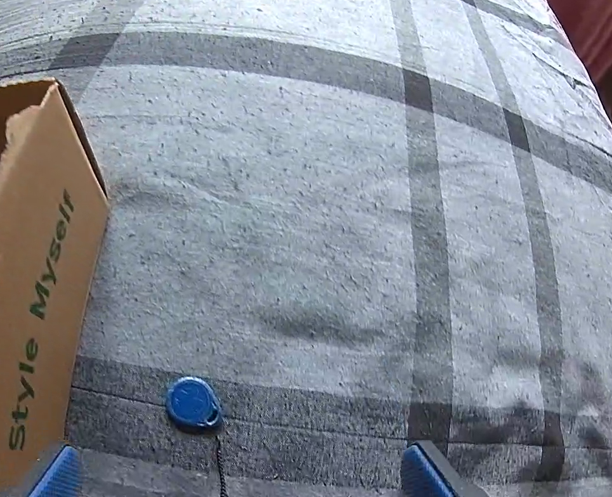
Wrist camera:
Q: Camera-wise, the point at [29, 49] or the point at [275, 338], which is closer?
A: The point at [275, 338].
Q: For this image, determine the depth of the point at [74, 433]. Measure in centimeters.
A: 17.4 cm.
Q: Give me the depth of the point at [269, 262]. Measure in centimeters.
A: 24.2 cm.
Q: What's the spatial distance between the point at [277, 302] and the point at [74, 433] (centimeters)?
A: 14.5 cm.
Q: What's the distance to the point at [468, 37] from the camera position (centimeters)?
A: 42.0 cm.
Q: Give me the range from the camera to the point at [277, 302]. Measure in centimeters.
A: 23.1 cm.
